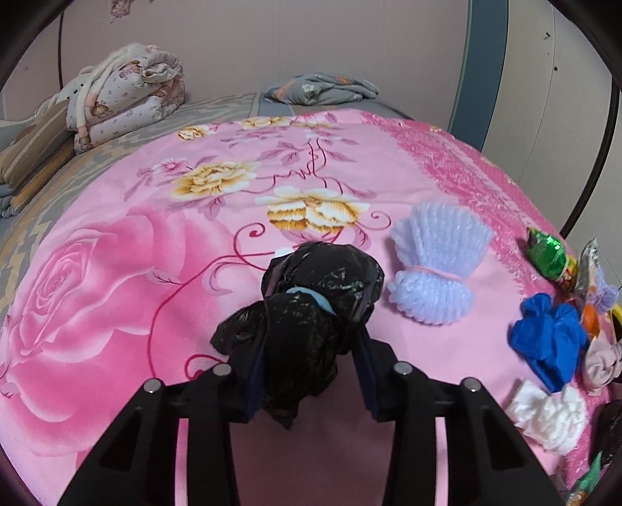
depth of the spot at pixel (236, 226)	199 millimetres.
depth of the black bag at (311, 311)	100 millimetres.
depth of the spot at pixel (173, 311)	141 millimetres.
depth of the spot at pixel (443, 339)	140 millimetres.
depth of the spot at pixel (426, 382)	67 millimetres.
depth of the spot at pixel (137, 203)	225 millimetres.
